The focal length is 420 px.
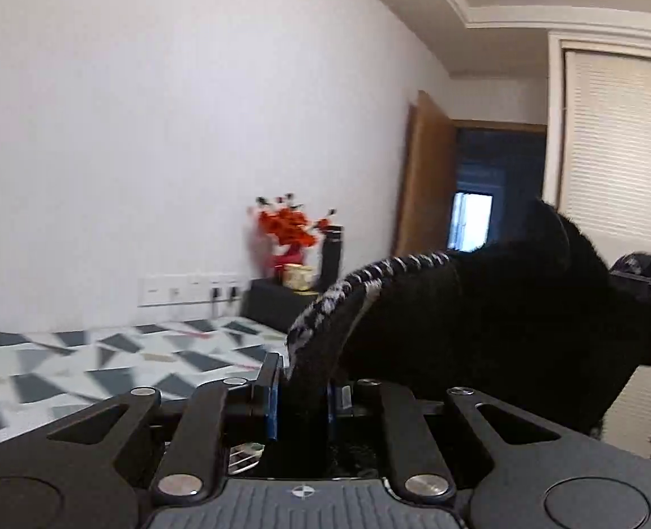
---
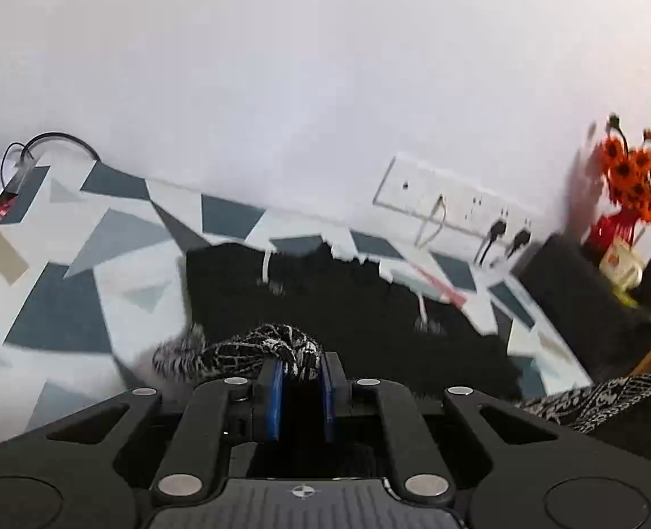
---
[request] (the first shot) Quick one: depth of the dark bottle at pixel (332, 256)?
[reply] 5.6 ft
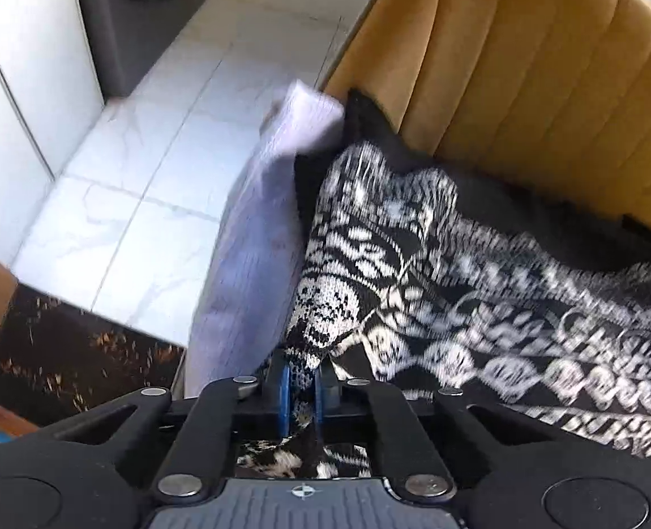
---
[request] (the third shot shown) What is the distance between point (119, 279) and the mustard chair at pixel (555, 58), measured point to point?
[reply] 2.9 ft
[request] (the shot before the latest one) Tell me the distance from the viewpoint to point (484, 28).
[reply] 2.0 ft
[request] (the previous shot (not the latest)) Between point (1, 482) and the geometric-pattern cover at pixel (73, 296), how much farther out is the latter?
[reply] 1.1 ft
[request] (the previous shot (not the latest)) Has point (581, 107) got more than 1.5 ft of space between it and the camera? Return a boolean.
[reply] true
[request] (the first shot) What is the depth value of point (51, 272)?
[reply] 3.3 ft
